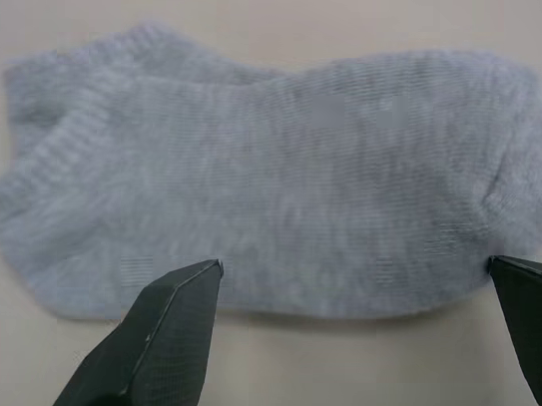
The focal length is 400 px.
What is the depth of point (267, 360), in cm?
11.4
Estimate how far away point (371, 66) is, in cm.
10.2
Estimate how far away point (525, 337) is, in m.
0.082
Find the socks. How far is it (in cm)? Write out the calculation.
Position in the image: (293, 190)
Endpoints: (280, 73), (280, 312)
Size in pixels = 312 − 73 = 239 px
Physical size ≈ 6.9 cm
Distance from the camera = focal length × physical size / size in pixels = 400 × 6.9 / 239 = 11.5 cm
